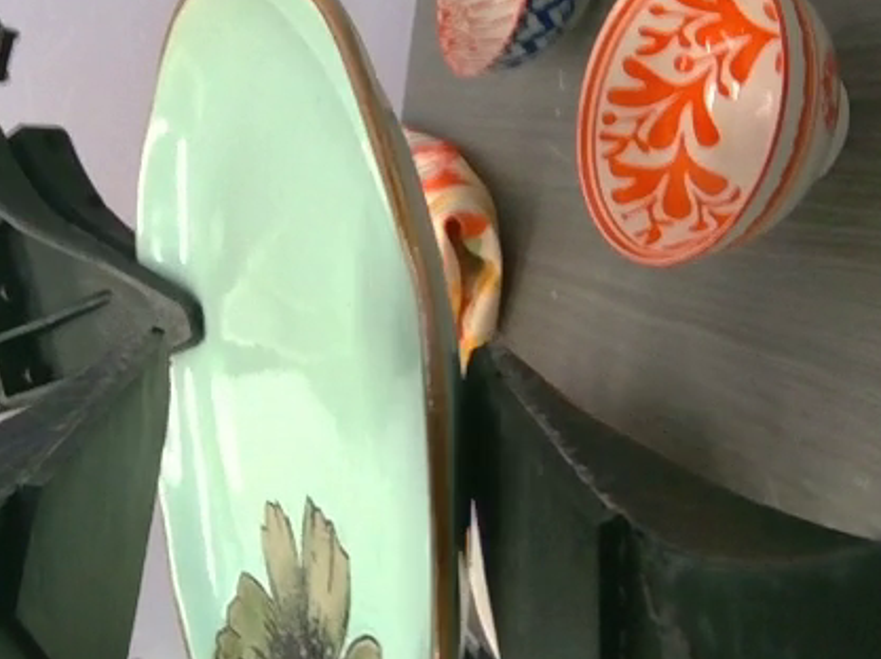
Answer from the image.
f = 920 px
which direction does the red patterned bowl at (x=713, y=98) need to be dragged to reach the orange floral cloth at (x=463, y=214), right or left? left
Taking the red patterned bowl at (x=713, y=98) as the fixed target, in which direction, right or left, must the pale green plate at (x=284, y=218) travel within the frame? right
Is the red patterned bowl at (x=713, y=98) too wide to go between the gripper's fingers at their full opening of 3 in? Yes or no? Yes.
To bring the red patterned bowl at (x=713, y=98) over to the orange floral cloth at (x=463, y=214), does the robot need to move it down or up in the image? down
